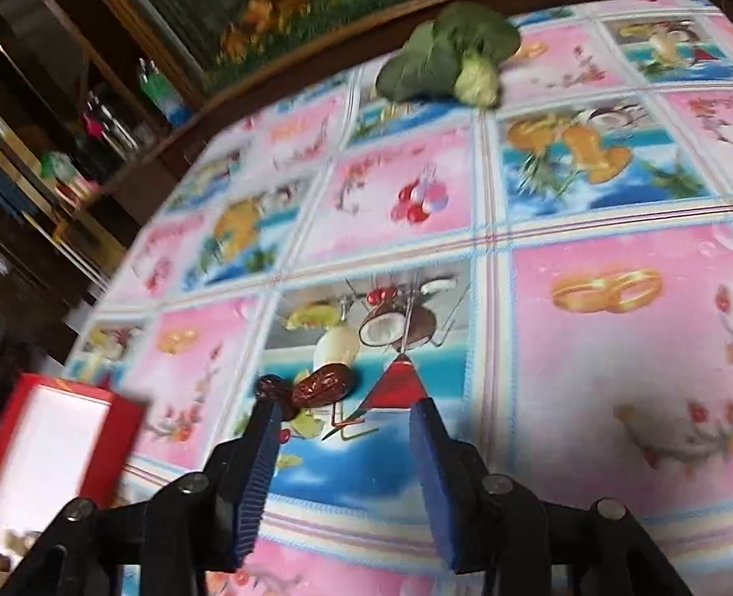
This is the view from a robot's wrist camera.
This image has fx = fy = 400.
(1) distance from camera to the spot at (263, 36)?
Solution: 106.2 cm
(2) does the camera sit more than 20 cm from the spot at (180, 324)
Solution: yes
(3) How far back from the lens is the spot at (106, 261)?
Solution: 194.1 cm
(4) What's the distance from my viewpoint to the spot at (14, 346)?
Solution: 272.0 cm
